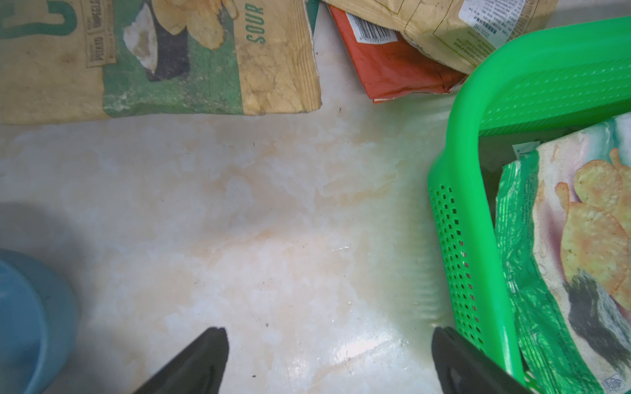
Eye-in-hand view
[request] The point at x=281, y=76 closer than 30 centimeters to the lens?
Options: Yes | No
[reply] Yes
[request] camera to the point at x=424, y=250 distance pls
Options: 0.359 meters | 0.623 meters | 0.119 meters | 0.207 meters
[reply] 0.207 meters
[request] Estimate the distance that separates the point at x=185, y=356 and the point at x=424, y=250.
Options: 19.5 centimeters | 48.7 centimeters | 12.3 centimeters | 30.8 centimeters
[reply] 19.5 centimeters
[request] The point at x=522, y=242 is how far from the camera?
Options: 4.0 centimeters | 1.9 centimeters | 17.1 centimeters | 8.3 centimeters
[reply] 17.1 centimeters
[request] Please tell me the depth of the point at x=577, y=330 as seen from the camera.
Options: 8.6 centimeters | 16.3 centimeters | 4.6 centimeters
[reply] 16.3 centimeters
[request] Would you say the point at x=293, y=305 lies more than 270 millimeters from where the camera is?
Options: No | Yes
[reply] No
